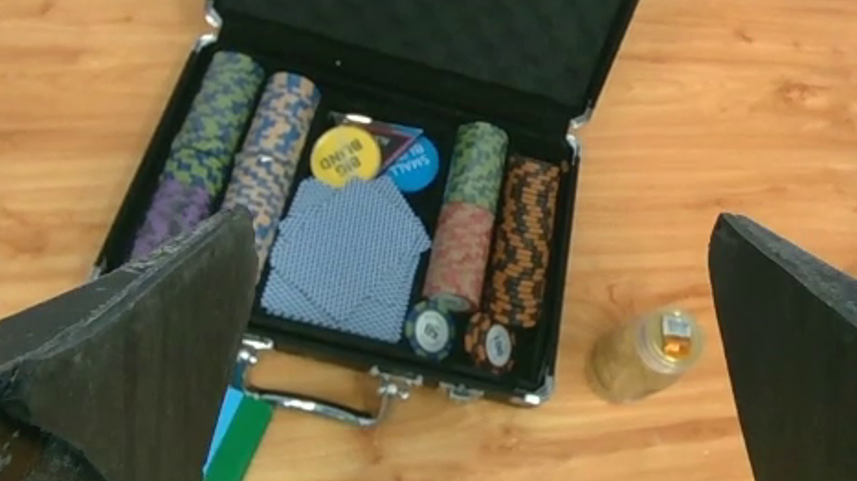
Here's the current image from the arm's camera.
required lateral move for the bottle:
right
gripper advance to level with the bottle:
0.122 meters
